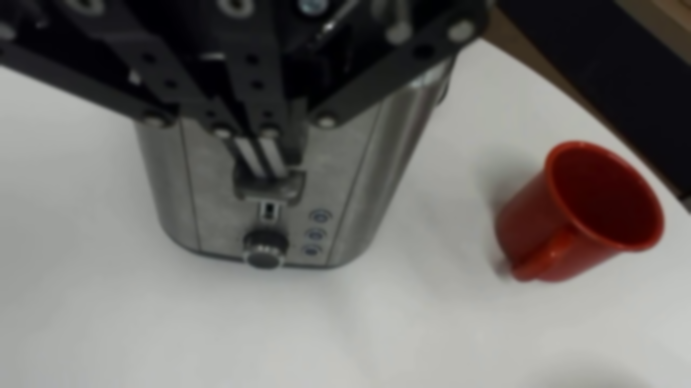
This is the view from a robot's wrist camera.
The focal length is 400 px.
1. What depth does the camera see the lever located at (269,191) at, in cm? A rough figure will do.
Roughly 17 centimeters.
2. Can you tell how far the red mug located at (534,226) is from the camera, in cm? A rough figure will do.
The red mug located at (534,226) sits about 30 centimeters away.
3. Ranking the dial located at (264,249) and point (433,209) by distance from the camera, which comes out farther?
Point (433,209) is more distant.
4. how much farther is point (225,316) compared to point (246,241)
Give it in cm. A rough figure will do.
4 centimeters, approximately.
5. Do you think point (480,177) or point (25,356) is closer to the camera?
The closer one is point (25,356).
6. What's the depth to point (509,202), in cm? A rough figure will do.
34 centimeters or so.
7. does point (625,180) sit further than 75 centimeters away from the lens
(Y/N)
N
